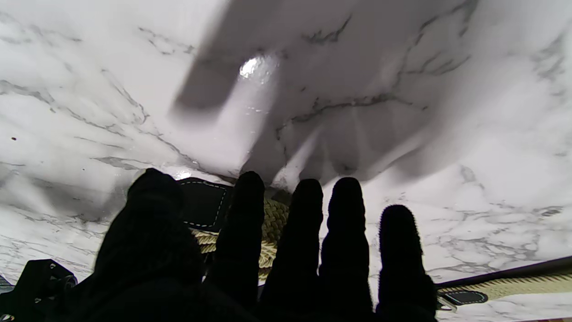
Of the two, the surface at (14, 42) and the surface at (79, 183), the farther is the surface at (79, 183).
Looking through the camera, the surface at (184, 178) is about 6.3 inches away.
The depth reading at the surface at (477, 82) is 4.0 inches.
